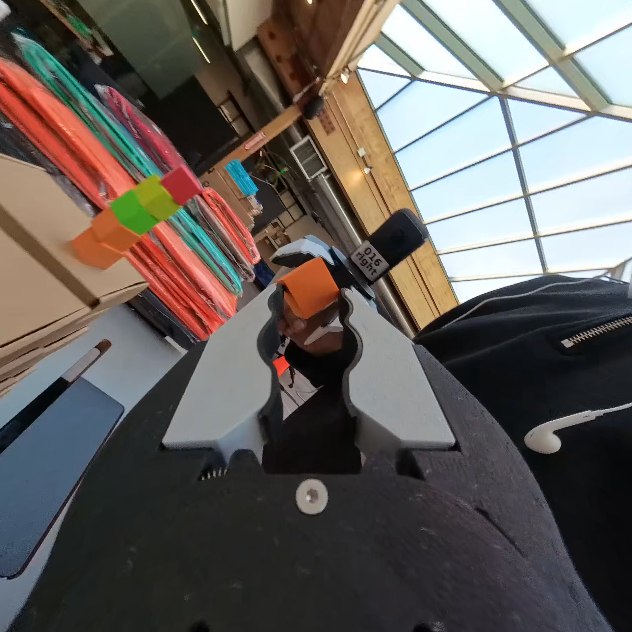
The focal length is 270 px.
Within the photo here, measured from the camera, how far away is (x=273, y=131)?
15.530ft

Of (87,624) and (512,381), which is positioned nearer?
(87,624)

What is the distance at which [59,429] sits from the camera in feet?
1.251

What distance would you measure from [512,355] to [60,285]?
398 millimetres

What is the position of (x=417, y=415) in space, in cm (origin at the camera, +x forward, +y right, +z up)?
(7.0, 2.7, -2.6)

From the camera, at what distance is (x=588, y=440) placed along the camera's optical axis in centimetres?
18.5

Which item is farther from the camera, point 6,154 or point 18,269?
point 6,154

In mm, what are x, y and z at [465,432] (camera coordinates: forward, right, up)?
(65, 37, -29)

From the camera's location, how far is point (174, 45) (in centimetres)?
366.6

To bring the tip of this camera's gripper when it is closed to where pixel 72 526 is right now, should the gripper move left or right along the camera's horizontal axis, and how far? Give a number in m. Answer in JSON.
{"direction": "left", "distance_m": 0.046}

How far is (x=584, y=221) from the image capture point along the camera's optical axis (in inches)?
173.48

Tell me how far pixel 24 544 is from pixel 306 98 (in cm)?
600.8

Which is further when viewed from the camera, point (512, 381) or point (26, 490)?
point (26, 490)

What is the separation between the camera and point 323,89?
4.388m

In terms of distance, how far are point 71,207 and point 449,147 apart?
621.8 cm

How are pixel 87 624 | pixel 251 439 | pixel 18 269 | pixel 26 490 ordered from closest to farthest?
pixel 87 624 < pixel 251 439 < pixel 18 269 < pixel 26 490

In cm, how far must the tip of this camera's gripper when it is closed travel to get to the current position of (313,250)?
7.1

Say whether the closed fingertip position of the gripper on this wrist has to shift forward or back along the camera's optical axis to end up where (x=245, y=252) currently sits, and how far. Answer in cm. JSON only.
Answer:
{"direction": "forward", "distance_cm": 99.6}

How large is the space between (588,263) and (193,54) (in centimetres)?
744.9

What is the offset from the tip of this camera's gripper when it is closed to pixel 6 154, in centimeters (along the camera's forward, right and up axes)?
(35.9, -59.7, 29.7)

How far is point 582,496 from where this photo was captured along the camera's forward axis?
0.169 meters

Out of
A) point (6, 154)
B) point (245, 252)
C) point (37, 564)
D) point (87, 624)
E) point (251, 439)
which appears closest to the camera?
point (87, 624)

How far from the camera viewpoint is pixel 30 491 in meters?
0.316

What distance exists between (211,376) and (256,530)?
0.045 meters

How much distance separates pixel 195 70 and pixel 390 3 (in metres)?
3.174

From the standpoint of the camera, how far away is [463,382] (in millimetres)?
265

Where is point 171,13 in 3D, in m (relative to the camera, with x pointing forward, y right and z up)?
(3.224, -1.755, 3.672)
